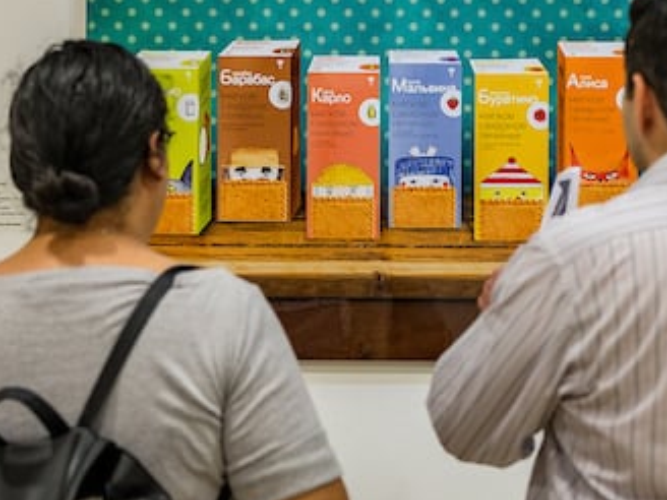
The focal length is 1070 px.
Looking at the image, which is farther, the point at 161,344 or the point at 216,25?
the point at 216,25

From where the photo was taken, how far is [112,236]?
1397mm

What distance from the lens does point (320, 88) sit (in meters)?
2.20

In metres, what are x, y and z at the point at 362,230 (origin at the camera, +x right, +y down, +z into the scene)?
(0.06, -0.04, 2.27)

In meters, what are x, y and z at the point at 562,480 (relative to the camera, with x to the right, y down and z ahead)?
(0.30, 0.30, 1.40)

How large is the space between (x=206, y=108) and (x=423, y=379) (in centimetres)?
77

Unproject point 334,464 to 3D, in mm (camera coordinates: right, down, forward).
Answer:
(2, 277, 1398)

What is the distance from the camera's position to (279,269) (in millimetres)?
2263

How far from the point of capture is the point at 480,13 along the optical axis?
2361mm

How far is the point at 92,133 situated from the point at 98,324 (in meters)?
0.24

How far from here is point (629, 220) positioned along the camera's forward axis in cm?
129

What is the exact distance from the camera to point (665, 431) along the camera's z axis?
1.28 meters

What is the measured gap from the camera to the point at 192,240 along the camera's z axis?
2284 mm

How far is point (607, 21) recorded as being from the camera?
7.67ft

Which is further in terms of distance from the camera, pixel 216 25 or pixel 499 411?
pixel 216 25

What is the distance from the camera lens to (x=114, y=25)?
2438mm

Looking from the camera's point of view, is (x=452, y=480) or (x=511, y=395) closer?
(x=511, y=395)

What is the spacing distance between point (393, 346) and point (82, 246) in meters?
1.10

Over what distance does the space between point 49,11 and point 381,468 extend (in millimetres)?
1300

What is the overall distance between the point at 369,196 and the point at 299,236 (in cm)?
17

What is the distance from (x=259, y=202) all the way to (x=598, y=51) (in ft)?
2.58
